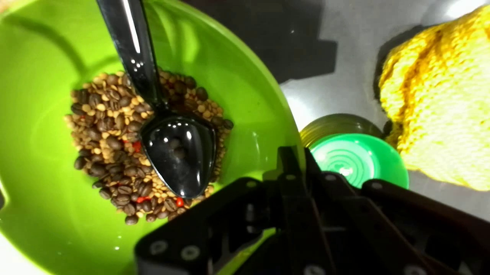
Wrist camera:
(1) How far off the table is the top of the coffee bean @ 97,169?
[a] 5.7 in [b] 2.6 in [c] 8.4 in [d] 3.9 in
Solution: [a] 5.7 in
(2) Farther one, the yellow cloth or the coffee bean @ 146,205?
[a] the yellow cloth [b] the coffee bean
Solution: [a] the yellow cloth
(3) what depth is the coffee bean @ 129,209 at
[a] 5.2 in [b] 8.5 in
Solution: [b] 8.5 in
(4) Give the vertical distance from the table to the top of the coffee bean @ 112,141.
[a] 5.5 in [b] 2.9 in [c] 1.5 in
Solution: [a] 5.5 in
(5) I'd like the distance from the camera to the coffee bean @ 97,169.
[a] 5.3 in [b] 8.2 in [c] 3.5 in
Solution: [b] 8.2 in
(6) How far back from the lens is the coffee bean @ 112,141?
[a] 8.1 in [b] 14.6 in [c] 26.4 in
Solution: [a] 8.1 in
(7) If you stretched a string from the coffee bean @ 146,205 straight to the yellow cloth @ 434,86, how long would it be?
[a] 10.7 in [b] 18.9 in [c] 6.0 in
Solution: [a] 10.7 in
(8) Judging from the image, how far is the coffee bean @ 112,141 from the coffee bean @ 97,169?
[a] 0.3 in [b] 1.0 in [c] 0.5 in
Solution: [b] 1.0 in
